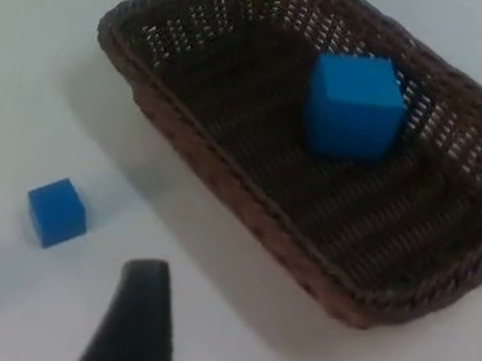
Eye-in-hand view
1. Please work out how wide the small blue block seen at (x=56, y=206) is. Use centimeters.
3.2 cm
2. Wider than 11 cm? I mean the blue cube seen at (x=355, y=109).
No
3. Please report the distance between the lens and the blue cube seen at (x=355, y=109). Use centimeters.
54.0 cm
